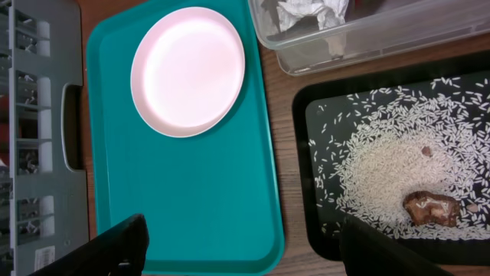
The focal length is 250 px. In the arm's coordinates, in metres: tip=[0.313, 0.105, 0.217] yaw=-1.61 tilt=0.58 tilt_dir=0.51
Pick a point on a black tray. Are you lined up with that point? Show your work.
Black tray: at (449, 252)
Going straight down, the gripper lands at: (301, 175)
Offset right in the image ≈ 0.146 m
Offset up in the image ≈ -0.072 m
Image right, in the arm's axes = (cos(yaw), sin(yaw)) = (cos(-1.61), sin(-1.61)) = (-0.039, -0.999)
Image up, in the arm's axes = (-sin(yaw), cos(yaw)) = (0.999, -0.039)
Move = offset right * image right + offset up * image up = 0.146 * (-0.039, -0.999) + (-0.072) * (0.999, -0.039) = (-0.078, -0.143) m
Target = tip + move = (0.313, 0.105) + (-0.078, -0.143) = (0.235, -0.038) m
Distance to move = sqrt((-0.078)^2 + (-0.143)^2) = 0.163 m
Lined up (within 0.02 m)? 0.163 >= 0.02, so no
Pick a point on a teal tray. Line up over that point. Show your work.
Teal tray: at (196, 181)
Going straight down, the gripper lands at: (301, 175)
Offset right in the image ≈ -0.149 m
Offset up in the image ≈ -0.014 m
Image right, in the arm's axes = (cos(yaw), sin(yaw)) = (cos(-1.61), sin(-1.61)) = (-0.039, -0.999)
Image up, in the arm's axes = (-sin(yaw), cos(yaw)) = (0.999, -0.039)
Move = offset right * image right + offset up * image up = -0.149 * (-0.039, -0.999) + (-0.014) * (0.999, -0.039) = (-0.008, 0.149) m
Target = tip + move = (0.313, 0.105) + (-0.008, 0.149) = (0.305, 0.254) m
Distance to move = sqrt((-0.008)^2 + 0.149^2) = 0.149 m
Already lined up (within 0.02 m)? 0.149 >= 0.02, so no
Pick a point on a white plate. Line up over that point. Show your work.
White plate: at (187, 70)
Going straight down, the gripper lands at: (301, 175)
Offset right in the image ≈ -0.163 m
Offset up in the image ≈ 0.148 m
Image right, in the arm's axes = (cos(yaw), sin(yaw)) = (cos(-1.61), sin(-1.61)) = (-0.039, -0.999)
Image up, in the arm's axes = (-sin(yaw), cos(yaw)) = (0.999, -0.039)
Move = offset right * image right + offset up * image up = -0.163 * (-0.039, -0.999) + 0.148 * (0.999, -0.039) = (0.154, 0.157) m
Target = tip + move = (0.313, 0.105) + (0.154, 0.157) = (0.467, 0.262) m
Distance to move = sqrt(0.154^2 + 0.157^2) = 0.220 m
Already lined up (within 0.02 m)? 0.220 >= 0.02, so no
